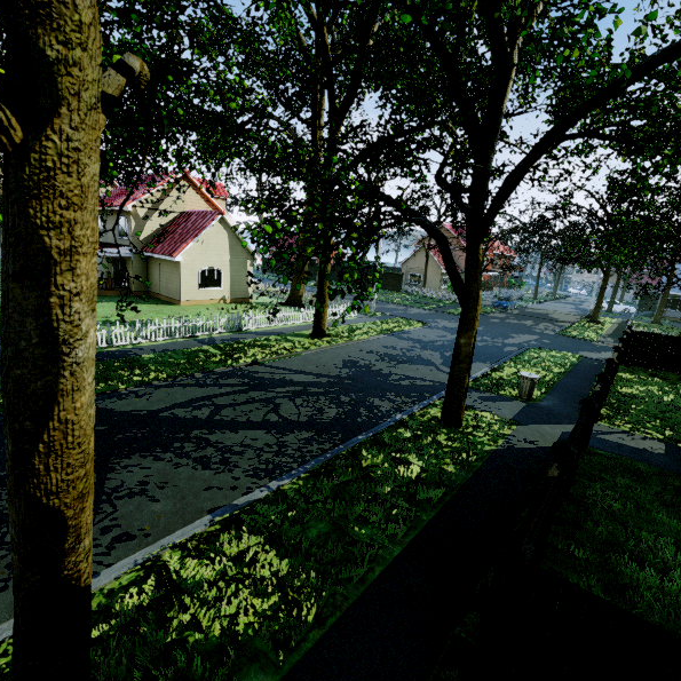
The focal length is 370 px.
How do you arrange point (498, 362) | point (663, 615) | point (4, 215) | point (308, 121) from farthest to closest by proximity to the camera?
point (308, 121) > point (498, 362) > point (663, 615) > point (4, 215)

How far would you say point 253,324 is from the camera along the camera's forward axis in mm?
20859

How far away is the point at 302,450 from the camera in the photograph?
936 centimetres

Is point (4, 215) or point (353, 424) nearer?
point (4, 215)

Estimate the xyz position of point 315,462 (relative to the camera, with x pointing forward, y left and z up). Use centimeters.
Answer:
(891, 62, -297)

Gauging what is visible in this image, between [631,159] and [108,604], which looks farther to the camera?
[631,159]

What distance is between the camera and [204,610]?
493 centimetres

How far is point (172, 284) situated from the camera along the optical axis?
83.2 feet

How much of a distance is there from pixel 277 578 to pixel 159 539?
2.22 meters

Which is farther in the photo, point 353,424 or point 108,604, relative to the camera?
point 353,424

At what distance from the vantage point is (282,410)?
11.4 m

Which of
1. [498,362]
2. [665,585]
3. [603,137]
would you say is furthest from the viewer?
[498,362]

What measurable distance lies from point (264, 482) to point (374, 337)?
15428 mm

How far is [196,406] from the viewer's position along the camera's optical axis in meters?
11.1

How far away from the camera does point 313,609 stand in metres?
5.11

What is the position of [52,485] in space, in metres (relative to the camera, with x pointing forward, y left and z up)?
(2.57, 2.05, -1.03)

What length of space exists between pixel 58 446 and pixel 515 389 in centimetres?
1555

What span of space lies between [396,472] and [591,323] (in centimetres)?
3781

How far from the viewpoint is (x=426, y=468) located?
8963 millimetres

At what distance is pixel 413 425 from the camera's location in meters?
11.2

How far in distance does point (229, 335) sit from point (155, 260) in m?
12.3

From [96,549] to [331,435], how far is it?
5765 millimetres

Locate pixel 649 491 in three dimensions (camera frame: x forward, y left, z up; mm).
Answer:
(8707, -7176, -3513)
